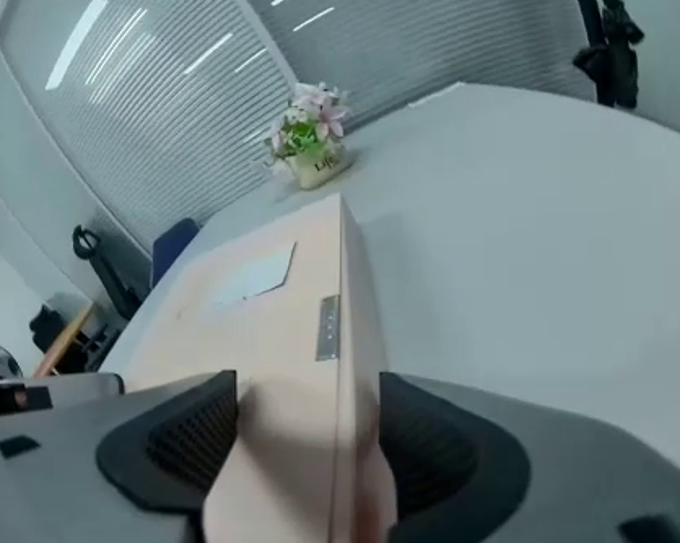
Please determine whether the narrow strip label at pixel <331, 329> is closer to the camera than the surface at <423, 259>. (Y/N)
Y
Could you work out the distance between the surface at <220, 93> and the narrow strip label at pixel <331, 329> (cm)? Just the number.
85.8
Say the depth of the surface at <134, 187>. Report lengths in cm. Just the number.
80.4
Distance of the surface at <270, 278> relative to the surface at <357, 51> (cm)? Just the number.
75.5
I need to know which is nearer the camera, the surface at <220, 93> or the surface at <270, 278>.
surface at <270, 278>
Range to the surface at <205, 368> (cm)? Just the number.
12.2
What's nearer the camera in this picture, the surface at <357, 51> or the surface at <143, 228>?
surface at <357, 51>
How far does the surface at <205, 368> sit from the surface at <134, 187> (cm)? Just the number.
113.8
